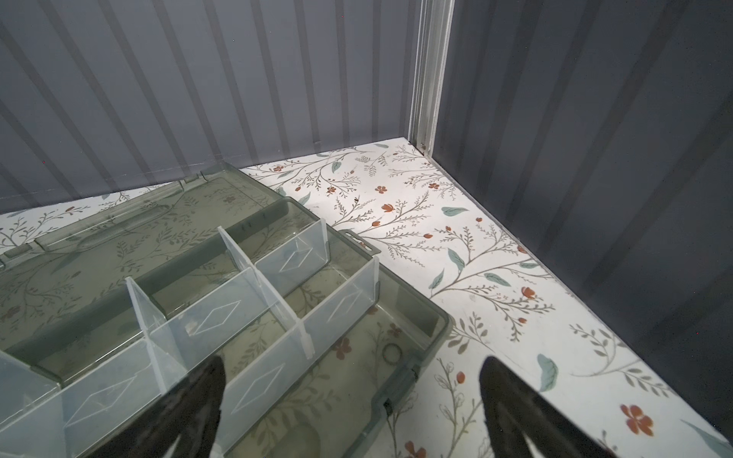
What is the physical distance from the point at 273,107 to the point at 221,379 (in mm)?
411

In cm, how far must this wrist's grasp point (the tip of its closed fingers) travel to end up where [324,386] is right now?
11.4

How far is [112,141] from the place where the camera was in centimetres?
38.6

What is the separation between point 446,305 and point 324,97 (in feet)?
1.178

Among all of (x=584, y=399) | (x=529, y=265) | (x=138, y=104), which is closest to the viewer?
(x=584, y=399)

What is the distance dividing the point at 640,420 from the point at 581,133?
0.693 feet

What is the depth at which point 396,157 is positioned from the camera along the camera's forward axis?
0.426 metres

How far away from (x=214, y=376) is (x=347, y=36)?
1.437 ft

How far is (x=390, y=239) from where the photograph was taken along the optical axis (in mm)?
292

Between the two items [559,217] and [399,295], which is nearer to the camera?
[399,295]

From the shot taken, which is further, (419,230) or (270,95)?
(270,95)

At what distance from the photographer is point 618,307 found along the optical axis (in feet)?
0.792

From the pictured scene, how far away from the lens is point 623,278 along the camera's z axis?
0.231m

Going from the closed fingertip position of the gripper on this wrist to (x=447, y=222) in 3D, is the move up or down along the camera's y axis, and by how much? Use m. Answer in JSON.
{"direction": "up", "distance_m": 0.051}

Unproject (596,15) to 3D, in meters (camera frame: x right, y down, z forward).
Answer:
(0.198, -0.158, 0.209)

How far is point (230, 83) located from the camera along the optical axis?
0.384 m

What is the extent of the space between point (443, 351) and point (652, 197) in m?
0.197

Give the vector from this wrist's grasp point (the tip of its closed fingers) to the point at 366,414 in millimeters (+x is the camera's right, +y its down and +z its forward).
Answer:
(10, 71, 80)

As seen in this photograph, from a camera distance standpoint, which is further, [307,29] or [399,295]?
[307,29]

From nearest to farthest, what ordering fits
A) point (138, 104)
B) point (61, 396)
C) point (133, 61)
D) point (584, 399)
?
point (61, 396) → point (584, 399) → point (133, 61) → point (138, 104)

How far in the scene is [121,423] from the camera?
0.171 m

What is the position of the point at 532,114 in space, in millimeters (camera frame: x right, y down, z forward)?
(197, -112, 281)

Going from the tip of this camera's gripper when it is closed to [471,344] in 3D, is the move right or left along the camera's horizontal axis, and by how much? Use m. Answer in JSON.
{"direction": "right", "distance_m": 0.095}

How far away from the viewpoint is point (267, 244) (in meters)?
0.282

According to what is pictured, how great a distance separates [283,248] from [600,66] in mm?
298

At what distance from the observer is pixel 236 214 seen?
0.339 meters

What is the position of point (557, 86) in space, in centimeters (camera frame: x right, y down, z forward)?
(19.9, -12.4, 25.0)
